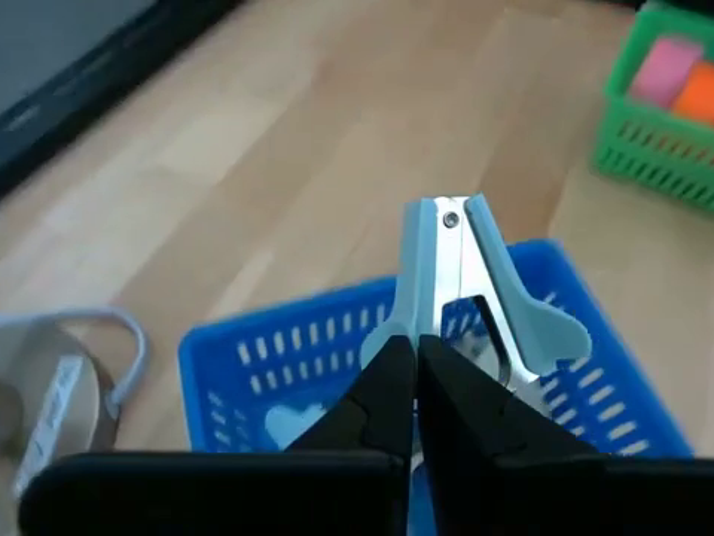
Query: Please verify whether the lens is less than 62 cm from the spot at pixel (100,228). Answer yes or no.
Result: yes
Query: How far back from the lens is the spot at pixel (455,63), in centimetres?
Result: 36 cm
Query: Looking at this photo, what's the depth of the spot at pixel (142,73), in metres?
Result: 0.34 m
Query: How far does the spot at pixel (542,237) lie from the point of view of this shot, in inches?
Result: 11 in
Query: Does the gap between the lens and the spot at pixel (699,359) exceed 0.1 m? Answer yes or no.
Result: yes
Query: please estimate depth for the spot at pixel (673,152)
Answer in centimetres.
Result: 26 cm
